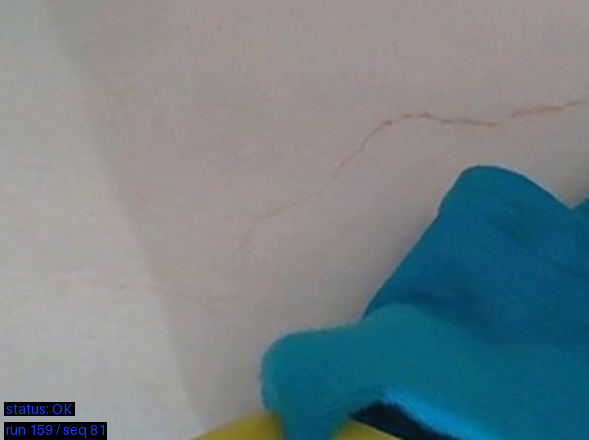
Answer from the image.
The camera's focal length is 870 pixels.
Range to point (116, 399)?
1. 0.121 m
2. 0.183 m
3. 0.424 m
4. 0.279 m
4. 0.279 m
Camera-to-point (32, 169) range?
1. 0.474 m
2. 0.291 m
2. 0.291 m
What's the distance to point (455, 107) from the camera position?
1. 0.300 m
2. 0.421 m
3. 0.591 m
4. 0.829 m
1. 0.300 m
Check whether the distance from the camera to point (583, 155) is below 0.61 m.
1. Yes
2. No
1. Yes
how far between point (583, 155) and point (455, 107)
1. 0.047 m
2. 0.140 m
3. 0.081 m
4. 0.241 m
1. 0.047 m
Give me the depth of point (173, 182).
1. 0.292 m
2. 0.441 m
1. 0.292 m
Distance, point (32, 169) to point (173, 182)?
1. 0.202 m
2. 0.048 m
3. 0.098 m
2. 0.048 m
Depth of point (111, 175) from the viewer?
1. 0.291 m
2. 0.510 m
1. 0.291 m
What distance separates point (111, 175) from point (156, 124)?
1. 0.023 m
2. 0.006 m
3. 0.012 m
1. 0.023 m
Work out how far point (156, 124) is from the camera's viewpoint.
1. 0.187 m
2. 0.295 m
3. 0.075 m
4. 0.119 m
2. 0.295 m
